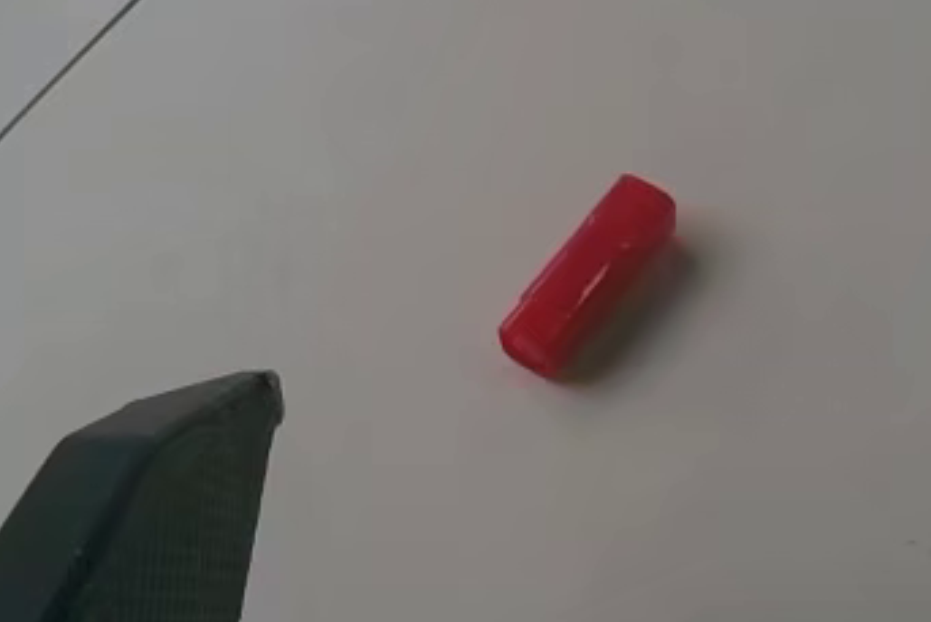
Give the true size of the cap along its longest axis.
about 0.033m
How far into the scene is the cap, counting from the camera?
about 0.153m
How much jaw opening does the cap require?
about 0.011m
